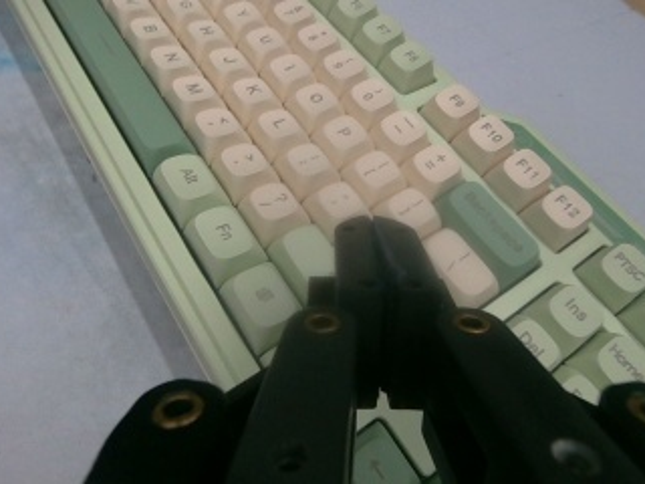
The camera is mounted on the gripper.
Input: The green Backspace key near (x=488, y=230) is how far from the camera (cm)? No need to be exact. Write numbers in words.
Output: Fourteen centimetres.
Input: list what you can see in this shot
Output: A green and cream keyboard on a pale bluish surface, with the black gripper jaws in front.
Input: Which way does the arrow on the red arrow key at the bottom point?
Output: Up, but that key is green.
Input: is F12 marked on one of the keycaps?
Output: Yes, there's a cream keycap marked F12.
